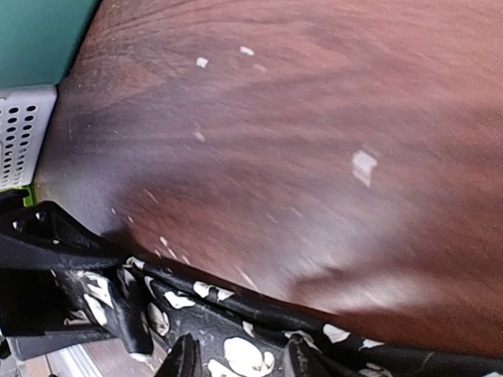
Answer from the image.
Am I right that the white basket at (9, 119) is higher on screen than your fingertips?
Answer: Yes.
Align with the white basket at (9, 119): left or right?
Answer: Left.
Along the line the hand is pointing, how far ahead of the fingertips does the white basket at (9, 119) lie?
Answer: 0.169 metres.
